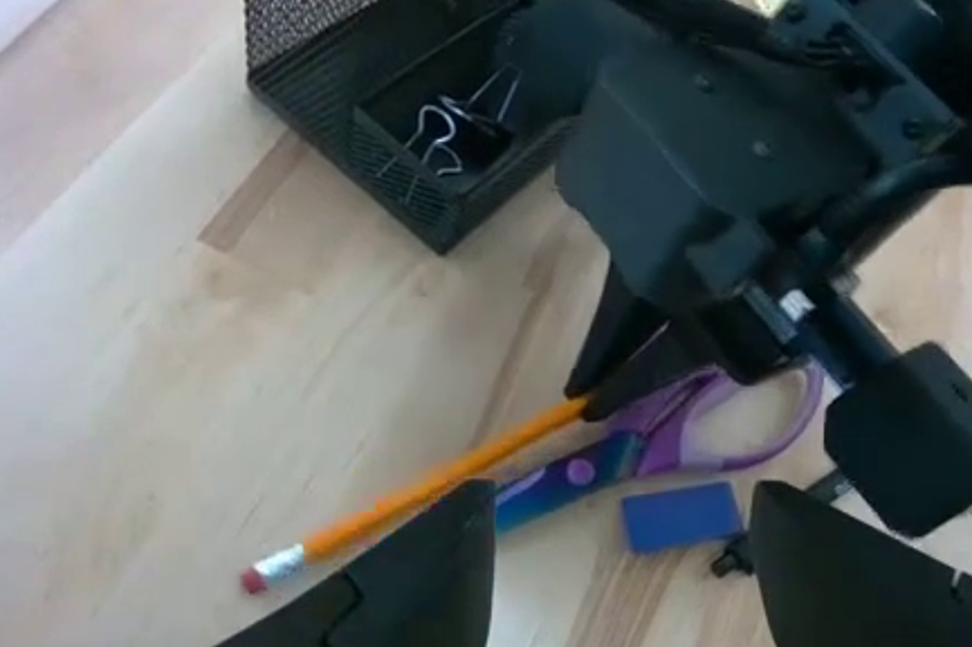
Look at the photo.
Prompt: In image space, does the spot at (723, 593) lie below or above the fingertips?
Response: below

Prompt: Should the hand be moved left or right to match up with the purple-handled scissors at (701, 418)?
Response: right

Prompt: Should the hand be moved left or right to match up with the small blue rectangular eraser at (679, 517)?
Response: right

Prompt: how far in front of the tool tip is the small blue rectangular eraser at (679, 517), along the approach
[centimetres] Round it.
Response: about 14 cm

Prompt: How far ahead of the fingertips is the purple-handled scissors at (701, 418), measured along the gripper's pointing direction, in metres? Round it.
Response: about 0.17 m

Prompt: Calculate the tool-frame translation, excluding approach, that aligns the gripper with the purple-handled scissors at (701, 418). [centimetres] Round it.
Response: right 5 cm, then down 6 cm

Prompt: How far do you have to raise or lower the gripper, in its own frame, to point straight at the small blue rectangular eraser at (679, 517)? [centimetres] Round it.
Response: down 8 cm

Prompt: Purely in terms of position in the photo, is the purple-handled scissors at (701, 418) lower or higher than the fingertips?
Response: higher

